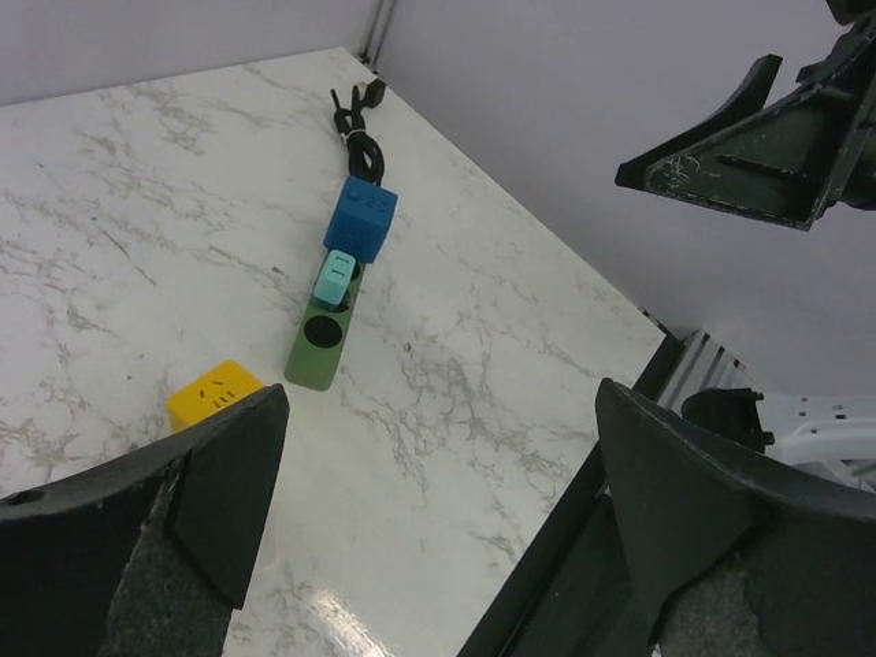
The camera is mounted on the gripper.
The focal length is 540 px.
Project the fingertip-to-yellow socket block @ column 226, row 383 vector onto the approach axis: how long is it? Use a full sentence. In the pointing direction, the distance still to close between the jaws and the yellow socket block @ column 226, row 383 is 0.140 meters.
Forward distance along the gripper's axis, fingertips to the green block @ column 320, row 338? Use a full sentence. The green block @ column 320, row 338 lies ahead of the gripper tips, along the gripper axis, by 0.243 meters.
For alignment with the green block @ column 320, row 338, what lateral step should the arm take? Use a full sentence. The left/right gap between the gripper fingers and the green block @ column 320, row 338 measures 0.118 meters left.
Is the yellow socket block @ column 226, row 383 left or right of the gripper, and by how much? Use a full sentence. The left/right gap between the gripper fingers and the yellow socket block @ column 226, row 383 measures 0.159 meters left.
